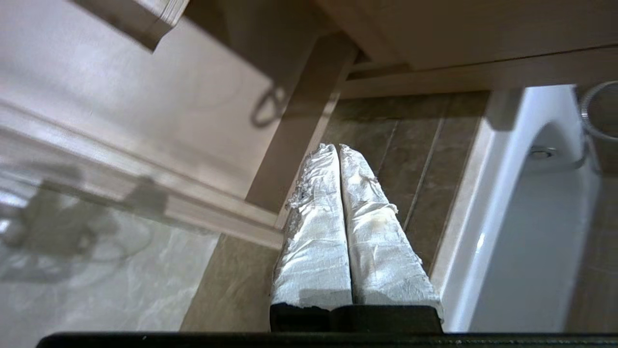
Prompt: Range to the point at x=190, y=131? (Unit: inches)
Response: Around 20.7 in.

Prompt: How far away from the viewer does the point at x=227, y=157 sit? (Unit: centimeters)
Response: Around 57.4 cm.

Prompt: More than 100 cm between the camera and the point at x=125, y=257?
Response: No.

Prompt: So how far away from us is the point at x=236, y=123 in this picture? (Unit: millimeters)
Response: Around 575 mm.

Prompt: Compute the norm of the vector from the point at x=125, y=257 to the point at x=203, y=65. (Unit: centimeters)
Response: Around 49.5 cm.

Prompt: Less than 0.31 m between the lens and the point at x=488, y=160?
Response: No.

